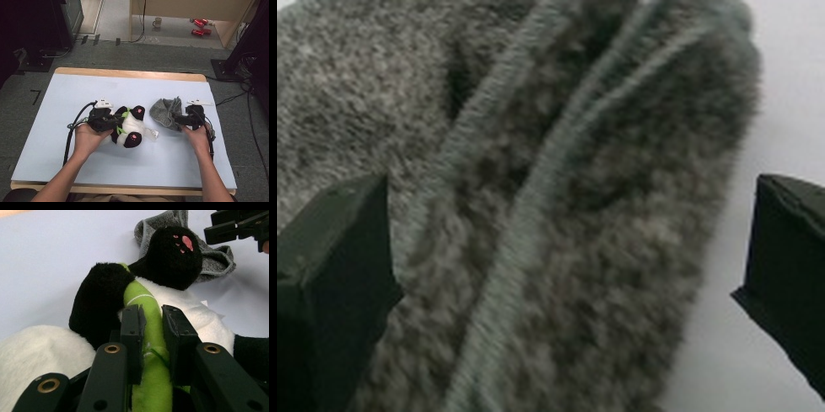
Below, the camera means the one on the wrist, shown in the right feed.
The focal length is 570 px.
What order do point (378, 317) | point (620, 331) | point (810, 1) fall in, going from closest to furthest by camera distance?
point (378, 317), point (620, 331), point (810, 1)

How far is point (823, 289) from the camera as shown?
0.257ft

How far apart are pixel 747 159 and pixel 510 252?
0.320ft

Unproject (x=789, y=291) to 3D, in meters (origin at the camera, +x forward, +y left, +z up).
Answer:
(0.086, -0.035, -0.012)

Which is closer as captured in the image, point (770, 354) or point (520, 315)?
point (520, 315)

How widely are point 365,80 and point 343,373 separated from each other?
3.14 inches

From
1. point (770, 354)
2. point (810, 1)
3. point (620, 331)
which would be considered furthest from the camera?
point (810, 1)

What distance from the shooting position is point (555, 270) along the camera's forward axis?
0.343 ft

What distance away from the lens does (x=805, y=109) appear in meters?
0.177

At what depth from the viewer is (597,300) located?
0.372ft

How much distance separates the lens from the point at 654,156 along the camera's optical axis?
0.430 feet

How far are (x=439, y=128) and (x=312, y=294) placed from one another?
0.208 feet

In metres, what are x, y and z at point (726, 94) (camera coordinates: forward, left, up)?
(0.134, -0.041, 0.026)

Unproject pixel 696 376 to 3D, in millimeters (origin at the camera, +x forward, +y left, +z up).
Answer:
(143, -35, -41)

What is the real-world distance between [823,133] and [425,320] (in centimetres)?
13.2

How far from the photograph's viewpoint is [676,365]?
0.145m

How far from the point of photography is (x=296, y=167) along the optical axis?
14.0 centimetres

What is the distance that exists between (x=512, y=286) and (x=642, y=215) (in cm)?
4.2

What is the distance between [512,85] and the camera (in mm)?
104

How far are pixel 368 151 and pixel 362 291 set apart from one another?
0.180 ft

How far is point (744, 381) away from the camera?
0.466 ft

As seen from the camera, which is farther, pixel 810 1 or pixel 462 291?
pixel 810 1

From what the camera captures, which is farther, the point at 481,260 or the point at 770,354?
the point at 770,354
